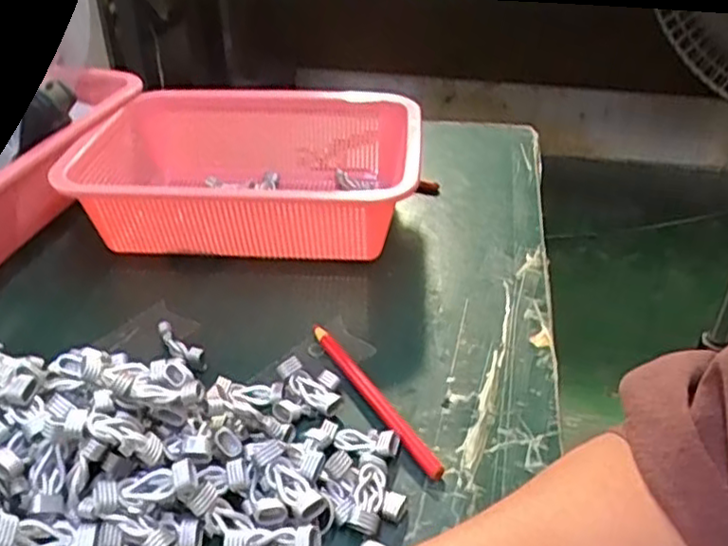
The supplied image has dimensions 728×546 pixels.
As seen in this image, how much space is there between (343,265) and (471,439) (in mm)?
185

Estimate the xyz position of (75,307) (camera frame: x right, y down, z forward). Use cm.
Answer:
(-20.4, 2.5, 49.2)

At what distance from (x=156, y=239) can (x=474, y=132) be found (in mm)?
345

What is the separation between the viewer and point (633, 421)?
0.302 meters

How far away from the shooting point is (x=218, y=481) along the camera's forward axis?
0.338 m

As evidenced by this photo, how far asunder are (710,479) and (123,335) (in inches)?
13.94

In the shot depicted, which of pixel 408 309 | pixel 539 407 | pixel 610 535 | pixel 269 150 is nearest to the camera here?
pixel 610 535

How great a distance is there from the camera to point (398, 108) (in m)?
0.587

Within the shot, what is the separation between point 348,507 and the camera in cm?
33.7

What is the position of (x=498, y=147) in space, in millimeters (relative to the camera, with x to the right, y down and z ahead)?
(132, -124, 685)

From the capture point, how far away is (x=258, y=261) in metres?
0.529

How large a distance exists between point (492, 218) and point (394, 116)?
12.1cm

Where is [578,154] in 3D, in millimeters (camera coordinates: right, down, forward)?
(685, -377, 2219)

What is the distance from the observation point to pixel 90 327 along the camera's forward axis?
0.473m

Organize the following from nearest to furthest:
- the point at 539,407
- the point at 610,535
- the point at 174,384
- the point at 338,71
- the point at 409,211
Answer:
the point at 610,535
the point at 174,384
the point at 539,407
the point at 409,211
the point at 338,71

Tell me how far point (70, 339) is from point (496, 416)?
0.282 metres

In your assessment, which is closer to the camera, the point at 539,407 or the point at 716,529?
the point at 716,529

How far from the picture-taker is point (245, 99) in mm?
644

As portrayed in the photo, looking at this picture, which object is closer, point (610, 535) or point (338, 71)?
point (610, 535)

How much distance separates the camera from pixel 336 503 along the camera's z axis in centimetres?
34.2

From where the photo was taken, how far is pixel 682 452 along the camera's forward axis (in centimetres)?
27.8

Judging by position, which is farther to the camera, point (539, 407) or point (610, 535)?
point (539, 407)

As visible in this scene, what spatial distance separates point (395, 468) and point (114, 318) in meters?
0.232
